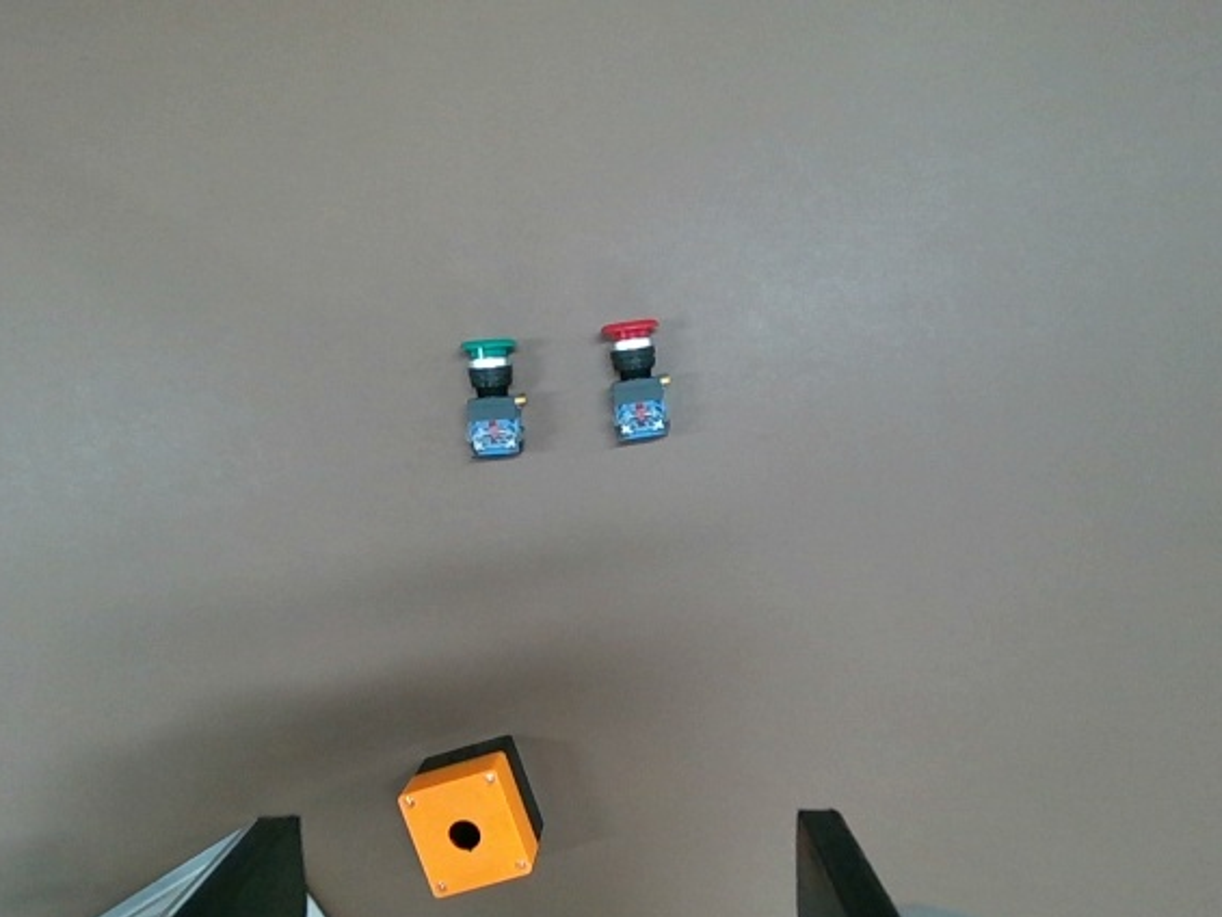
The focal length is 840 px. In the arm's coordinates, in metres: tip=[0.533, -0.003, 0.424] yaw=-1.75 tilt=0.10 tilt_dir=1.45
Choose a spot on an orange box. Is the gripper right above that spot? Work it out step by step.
Orange box: pixel (468, 809)
Spot straight below the gripper: (645, 532)
Error right in the image ≈ -0.118 m
Error up in the image ≈ -0.180 m
Image right, in the arm's axes = (cos(yaw), sin(yaw)) = (cos(-1.75), sin(-1.75)) = (-0.178, -0.984)
Image up, in the arm's axes = (-sin(yaw), cos(yaw)) = (0.984, -0.178)
Move = error right * image right + error up * image up = -0.118 * (-0.178, -0.984) + (-0.180) * (0.984, -0.178) = (-0.156, 0.148) m
Goal = tip + move = (0.533, -0.003) + (-0.156, 0.148) = (0.377, 0.145) m
Distance to move = sqrt((-0.156)^2 + 0.148^2) = 0.215 m
Lined up (within 0.02 m)? 0.215 >= 0.02, so no
